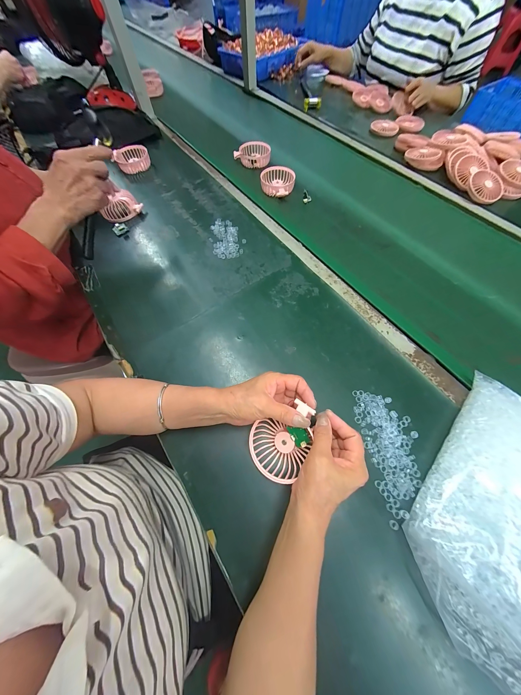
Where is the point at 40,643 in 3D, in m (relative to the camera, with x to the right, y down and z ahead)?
(-0.132, 0.177, 0.131)

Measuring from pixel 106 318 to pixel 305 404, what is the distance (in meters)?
0.407

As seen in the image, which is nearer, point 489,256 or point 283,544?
point 283,544

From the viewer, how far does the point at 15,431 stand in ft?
0.595

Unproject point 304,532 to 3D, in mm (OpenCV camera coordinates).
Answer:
(44, 185, 219)

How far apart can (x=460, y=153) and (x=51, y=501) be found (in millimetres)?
1023

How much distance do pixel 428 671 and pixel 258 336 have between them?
0.437m

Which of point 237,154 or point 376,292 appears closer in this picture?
point 376,292

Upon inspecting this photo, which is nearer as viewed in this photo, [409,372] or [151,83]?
[409,372]

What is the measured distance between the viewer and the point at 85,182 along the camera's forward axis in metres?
0.372

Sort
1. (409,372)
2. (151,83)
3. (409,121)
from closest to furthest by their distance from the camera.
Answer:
(409,372) → (409,121) → (151,83)

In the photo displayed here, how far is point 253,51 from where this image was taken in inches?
34.32

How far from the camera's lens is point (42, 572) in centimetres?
12.8

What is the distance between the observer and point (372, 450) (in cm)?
31.5

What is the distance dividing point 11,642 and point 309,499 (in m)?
0.219

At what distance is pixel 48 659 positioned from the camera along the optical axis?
129mm

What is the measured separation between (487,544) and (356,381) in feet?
0.736

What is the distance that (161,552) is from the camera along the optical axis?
228 millimetres

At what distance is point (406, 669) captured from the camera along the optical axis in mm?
233

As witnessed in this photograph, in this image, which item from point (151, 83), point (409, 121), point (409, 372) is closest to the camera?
point (409, 372)

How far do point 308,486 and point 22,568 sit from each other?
0.701ft

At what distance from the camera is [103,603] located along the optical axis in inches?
6.54

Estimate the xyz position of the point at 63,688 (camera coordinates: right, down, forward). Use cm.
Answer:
(-10.2, 17.6, 11.3)
